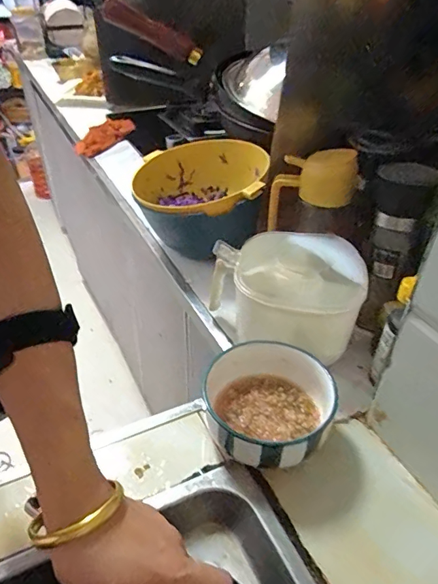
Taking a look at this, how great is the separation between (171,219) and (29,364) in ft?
1.43

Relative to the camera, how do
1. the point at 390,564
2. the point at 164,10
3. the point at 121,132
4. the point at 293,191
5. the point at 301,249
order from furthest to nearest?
1. the point at 164,10
2. the point at 121,132
3. the point at 293,191
4. the point at 301,249
5. the point at 390,564

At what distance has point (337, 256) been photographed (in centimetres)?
50.1

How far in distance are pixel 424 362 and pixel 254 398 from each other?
0.16 m

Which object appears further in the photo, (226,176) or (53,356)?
(226,176)

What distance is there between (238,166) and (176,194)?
0.11 meters

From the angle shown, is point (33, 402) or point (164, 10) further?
point (164, 10)

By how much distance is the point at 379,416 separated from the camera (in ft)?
1.39

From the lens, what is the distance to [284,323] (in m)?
0.48

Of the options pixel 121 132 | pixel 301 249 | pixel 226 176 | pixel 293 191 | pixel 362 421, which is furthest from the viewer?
pixel 121 132

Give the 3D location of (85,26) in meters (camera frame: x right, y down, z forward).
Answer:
(-0.468, -0.931, 1.618)

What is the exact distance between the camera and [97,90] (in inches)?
51.53

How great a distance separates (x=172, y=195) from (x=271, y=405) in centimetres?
42.0

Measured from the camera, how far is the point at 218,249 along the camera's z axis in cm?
50.5

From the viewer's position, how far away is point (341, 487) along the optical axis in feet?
1.28

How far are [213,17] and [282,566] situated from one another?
121.8cm

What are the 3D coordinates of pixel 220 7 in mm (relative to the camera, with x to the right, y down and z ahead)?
(3, -686, 1124)

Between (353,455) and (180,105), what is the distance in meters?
0.95

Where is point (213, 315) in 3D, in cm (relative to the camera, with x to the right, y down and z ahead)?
(-0.7, 3.1, 56.9)

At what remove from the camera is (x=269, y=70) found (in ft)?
2.57

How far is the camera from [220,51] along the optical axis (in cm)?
116.5

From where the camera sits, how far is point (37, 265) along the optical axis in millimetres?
296

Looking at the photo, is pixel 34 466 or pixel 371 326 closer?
pixel 34 466
